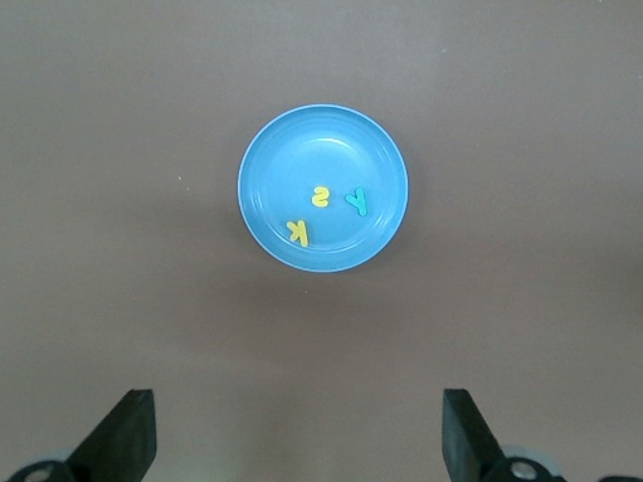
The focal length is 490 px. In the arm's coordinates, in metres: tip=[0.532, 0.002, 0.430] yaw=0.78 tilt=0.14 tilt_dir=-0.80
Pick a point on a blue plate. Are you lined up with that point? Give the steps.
Blue plate: at (322, 178)
Going straight down, the gripper lands at: (322, 184)
Error right in the picture ~ -0.001 m
Error up in the picture ~ 0.008 m
Picture right, in the arm's axes = (cos(yaw), sin(yaw)) = (cos(0.78), sin(0.78)) = (0.711, 0.703)
Picture up, in the arm's axes = (-sin(yaw), cos(yaw)) = (-0.703, 0.711)
Move = error right * picture right + error up * picture up = -0.001 * (0.711, 0.703) + 0.008 * (-0.703, 0.711) = (-0.006, 0.005) m
Goal = tip + move = (0.532, 0.002) + (-0.006, 0.005) = (0.526, 0.007) m
Distance to move = sqrt((-0.006)**2 + 0.005**2) = 0.008 m
Lined up (within 0.02 m)? 0.008 < 0.02, so yes
